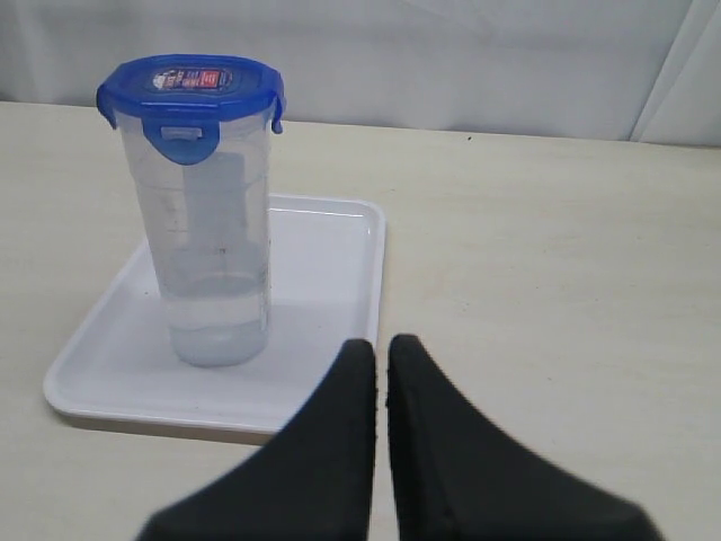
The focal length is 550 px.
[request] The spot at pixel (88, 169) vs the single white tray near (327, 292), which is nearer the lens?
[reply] The single white tray near (327, 292).
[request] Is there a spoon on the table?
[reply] No, there is no spoon in view on the table.
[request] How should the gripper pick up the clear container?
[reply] Grip its sides gently, keeping it upright.
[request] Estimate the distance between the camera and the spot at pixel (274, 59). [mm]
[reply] 665 mm.
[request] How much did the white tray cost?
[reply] I can't tell the tray's price from a photo.
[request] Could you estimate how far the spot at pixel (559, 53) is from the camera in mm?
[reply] 633 mm.
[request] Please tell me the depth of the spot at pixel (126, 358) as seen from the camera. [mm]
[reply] 380 mm.
